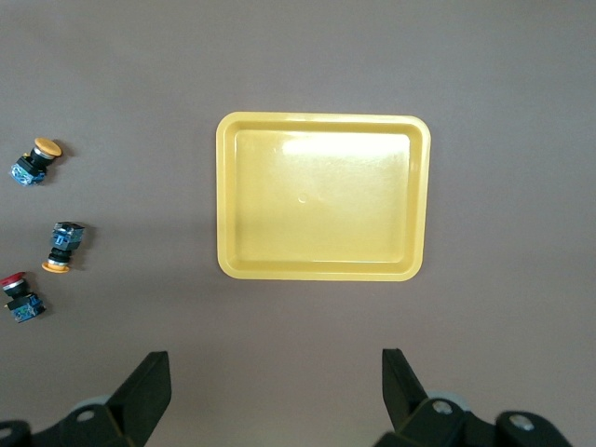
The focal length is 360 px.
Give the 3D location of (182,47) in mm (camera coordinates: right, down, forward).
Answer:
(-184, -279, 563)

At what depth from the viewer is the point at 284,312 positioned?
24.46 inches

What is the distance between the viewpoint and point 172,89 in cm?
57.2

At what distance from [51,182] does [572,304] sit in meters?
0.909

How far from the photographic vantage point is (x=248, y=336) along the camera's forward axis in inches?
24.71

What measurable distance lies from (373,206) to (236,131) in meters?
0.254

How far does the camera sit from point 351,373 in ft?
2.090

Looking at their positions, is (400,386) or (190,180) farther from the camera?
(190,180)

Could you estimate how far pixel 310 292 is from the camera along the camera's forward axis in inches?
24.27

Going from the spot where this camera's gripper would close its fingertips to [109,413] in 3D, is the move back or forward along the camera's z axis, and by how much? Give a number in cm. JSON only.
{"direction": "back", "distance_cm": 5.7}

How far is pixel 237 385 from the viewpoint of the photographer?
640mm

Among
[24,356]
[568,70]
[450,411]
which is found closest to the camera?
[450,411]

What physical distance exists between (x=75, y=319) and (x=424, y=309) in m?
0.607

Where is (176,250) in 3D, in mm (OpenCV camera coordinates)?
(-209, 42, 607)

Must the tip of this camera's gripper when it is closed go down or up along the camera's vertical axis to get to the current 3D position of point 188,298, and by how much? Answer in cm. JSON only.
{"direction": "down", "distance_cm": 6.7}

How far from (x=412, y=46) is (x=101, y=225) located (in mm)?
585

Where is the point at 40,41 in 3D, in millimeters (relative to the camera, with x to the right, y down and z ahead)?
(-408, -289, 562)

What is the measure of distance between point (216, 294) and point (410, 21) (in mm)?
541

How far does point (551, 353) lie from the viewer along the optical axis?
24.85 inches

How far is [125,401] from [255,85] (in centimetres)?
53.5

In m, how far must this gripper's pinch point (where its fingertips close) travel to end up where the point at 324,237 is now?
0.446

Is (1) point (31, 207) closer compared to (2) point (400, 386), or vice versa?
(2) point (400, 386)

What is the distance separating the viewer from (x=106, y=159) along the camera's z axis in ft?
1.927

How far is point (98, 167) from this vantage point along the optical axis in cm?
58.9

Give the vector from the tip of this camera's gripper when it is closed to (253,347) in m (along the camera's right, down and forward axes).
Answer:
(-0.071, 0.155, 0.467)

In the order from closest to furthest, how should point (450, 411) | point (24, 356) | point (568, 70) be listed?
point (450, 411) → point (568, 70) → point (24, 356)

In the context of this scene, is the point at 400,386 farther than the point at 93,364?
No
